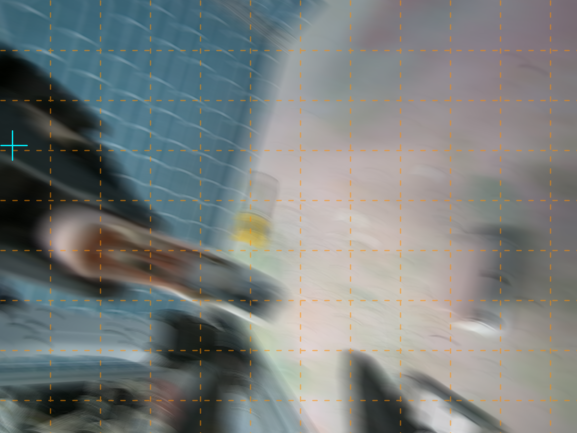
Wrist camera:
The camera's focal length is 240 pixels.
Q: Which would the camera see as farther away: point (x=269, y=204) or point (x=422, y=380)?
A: point (x=269, y=204)
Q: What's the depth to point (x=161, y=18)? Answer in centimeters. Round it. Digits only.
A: 64
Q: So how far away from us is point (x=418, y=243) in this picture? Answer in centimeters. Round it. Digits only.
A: 24
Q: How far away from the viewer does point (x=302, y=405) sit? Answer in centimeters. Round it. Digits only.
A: 30
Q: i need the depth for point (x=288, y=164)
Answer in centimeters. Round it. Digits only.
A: 50
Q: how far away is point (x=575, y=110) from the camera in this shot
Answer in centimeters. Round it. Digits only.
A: 17
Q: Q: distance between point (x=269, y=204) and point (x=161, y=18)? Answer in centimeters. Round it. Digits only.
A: 54
